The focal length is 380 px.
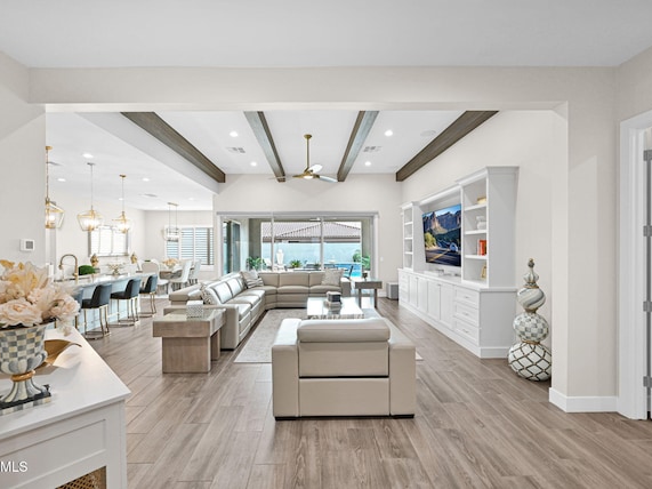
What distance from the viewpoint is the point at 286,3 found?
7.55ft

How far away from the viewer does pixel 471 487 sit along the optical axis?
220 centimetres

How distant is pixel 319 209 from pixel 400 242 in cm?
218

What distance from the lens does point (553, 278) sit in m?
3.39

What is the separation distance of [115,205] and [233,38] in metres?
9.89

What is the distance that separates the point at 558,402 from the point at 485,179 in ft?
8.89

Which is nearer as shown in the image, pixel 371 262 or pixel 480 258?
pixel 480 258

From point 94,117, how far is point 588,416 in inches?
213

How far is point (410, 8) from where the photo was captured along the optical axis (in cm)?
237

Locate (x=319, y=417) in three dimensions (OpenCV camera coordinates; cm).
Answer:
(-6, 138, 302)

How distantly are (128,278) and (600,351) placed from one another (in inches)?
259

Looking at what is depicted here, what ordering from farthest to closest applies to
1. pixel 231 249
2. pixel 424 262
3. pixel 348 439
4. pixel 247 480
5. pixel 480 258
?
pixel 231 249 > pixel 424 262 > pixel 480 258 > pixel 348 439 > pixel 247 480

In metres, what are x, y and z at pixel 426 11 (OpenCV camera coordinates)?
(0.63, -1.46, 2.41)

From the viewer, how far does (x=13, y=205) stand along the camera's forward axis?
9.00 feet

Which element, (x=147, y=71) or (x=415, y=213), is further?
(x=415, y=213)

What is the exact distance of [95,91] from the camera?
300 cm

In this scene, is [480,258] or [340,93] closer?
[340,93]

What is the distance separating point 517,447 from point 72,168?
694 centimetres

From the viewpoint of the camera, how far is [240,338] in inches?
204

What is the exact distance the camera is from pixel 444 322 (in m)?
5.74

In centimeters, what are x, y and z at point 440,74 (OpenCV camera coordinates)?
(94, -140, 318)

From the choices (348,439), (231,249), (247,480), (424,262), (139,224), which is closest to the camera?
(247,480)

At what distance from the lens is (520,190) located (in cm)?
458
